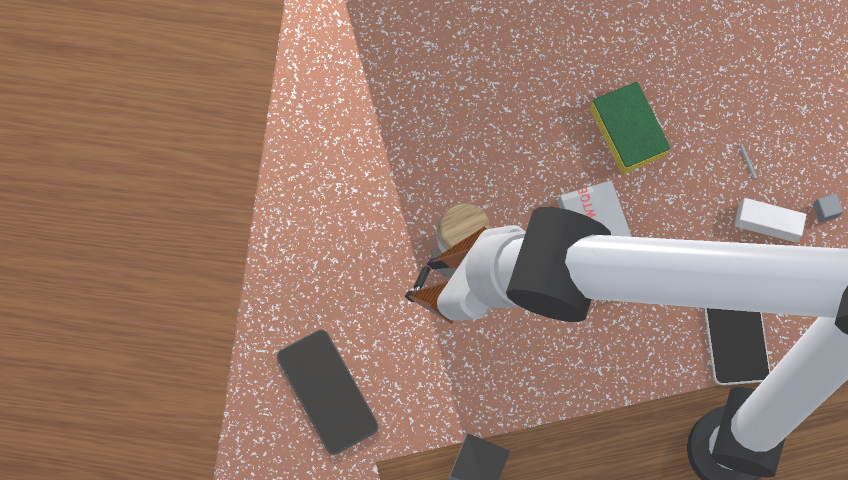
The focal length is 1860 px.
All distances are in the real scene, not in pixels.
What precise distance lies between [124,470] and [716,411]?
1.053 metres

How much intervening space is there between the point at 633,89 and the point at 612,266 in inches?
30.79

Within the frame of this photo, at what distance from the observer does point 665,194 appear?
8.007ft

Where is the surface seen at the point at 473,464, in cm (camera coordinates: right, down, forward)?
(6.1, 27.5, 227.2)

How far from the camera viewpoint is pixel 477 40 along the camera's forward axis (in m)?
2.481

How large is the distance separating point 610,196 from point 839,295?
0.850 m

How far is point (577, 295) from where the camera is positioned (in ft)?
5.659

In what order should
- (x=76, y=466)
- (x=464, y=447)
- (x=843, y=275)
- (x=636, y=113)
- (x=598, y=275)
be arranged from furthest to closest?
(x=76, y=466)
(x=636, y=113)
(x=464, y=447)
(x=598, y=275)
(x=843, y=275)

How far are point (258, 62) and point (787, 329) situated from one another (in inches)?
44.52

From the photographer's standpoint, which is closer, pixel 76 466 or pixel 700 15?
pixel 700 15

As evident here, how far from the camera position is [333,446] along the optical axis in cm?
231.7

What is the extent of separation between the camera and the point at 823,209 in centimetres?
242.1

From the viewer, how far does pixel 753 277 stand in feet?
5.294

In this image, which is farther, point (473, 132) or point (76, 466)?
point (76, 466)

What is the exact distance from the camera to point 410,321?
2374mm

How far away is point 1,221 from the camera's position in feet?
9.969

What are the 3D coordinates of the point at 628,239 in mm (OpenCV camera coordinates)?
(188, 0, 1709)

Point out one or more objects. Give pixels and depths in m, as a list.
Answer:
- block (770,220): 2.404 m
- cube (828,207): 2.422 m
